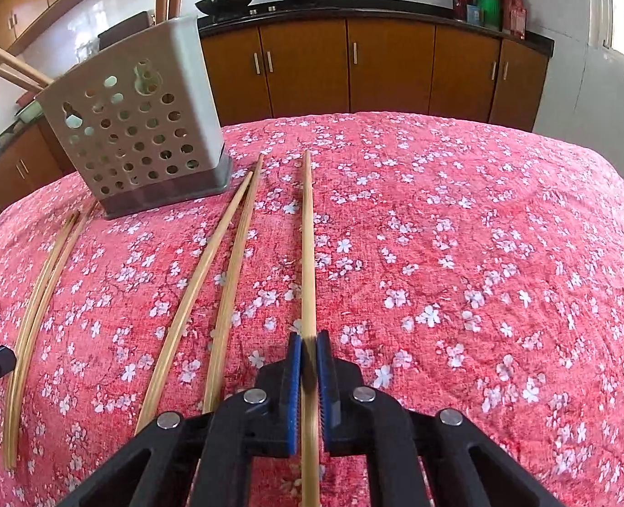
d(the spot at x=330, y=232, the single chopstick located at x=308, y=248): 2.1 centimetres
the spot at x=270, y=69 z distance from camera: 107.1 centimetres
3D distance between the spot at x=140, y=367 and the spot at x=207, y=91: 19.3 centimetres
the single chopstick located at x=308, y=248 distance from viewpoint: 16.2 centimetres
